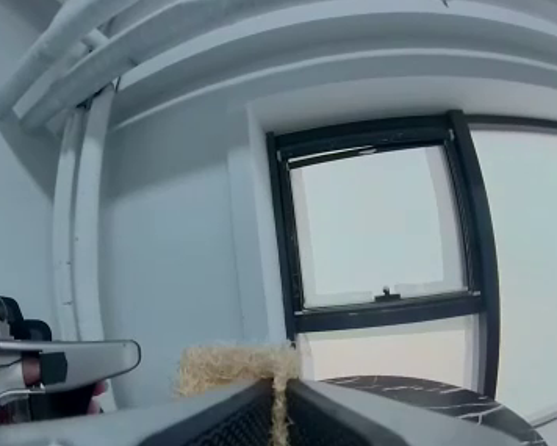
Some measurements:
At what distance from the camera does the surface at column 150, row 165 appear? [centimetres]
It's roughly 98.0 centimetres from the lens.
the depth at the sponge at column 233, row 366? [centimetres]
Roughly 10.2 centimetres.
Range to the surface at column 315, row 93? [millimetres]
Looks like 897 millimetres.
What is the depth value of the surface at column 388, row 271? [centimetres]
The depth is 102.3 centimetres.
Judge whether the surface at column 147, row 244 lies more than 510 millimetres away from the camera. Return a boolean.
true
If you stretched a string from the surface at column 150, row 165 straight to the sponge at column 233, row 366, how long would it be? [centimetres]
Somewhere around 108.4 centimetres.
